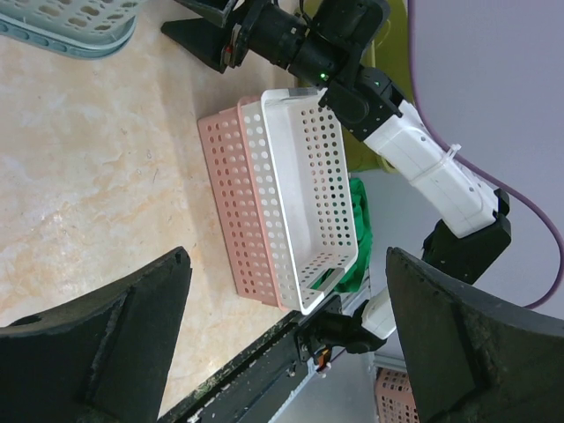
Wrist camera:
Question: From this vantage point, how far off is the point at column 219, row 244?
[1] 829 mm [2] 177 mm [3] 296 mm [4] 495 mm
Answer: [4]

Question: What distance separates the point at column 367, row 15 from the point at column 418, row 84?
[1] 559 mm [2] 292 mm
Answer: [1]

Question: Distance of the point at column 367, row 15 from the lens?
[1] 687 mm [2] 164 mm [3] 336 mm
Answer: [3]

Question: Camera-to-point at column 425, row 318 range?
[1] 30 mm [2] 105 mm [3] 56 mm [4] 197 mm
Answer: [2]

